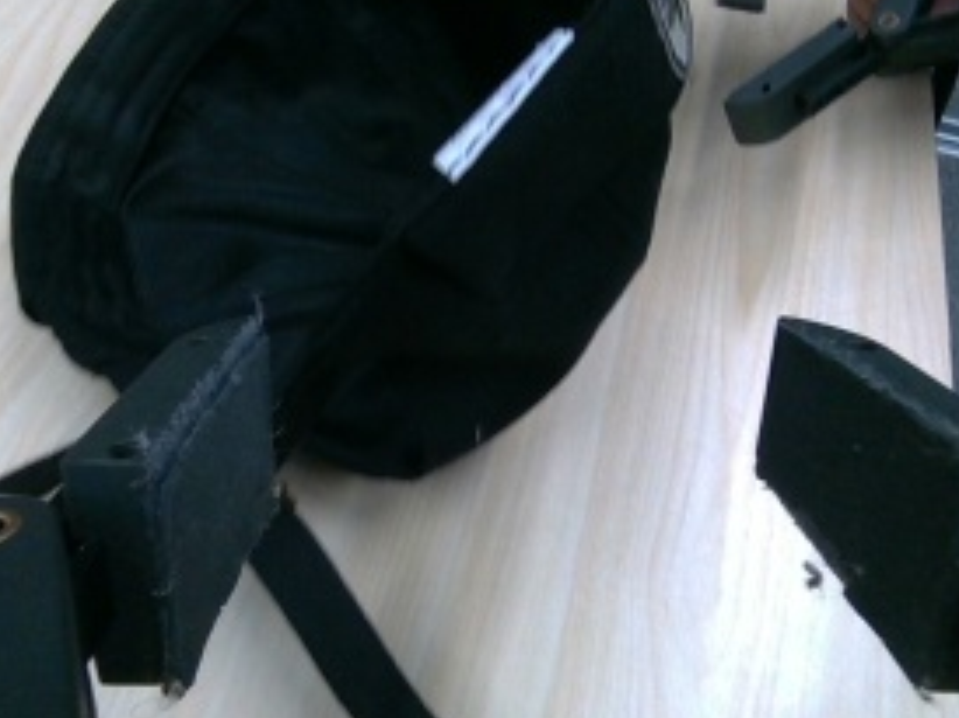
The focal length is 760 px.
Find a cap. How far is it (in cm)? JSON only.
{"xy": [376, 176], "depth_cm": 27.3}
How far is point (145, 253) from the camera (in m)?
0.253
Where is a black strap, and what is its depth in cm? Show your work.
Pixel: (341, 635)
Edge pixels: (312, 657), (364, 621)
Span in the image = sqrt((364 - 312)^2 + (657 - 621)^2) = 63 px
Actual span: about 1.4 cm
Distance from the camera = focal length * actual span / span in the image = 760 * 1.4 / 63 = 16.9 cm
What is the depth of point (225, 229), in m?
0.261
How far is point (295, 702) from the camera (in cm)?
18.9
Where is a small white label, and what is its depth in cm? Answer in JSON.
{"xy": [505, 106], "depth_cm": 14.4}
